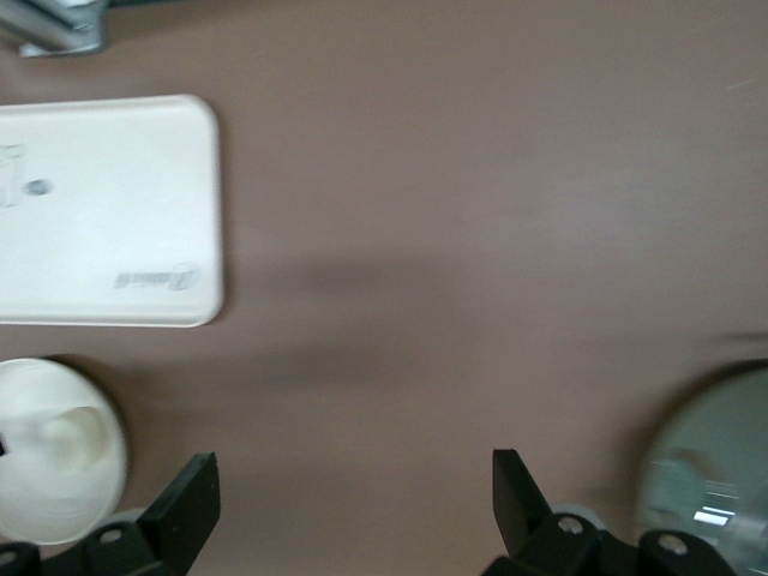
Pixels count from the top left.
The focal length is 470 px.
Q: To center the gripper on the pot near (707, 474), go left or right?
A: right
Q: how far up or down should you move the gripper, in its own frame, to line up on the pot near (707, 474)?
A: down: 3.7 in
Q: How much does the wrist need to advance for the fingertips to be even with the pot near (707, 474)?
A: 6.3 in
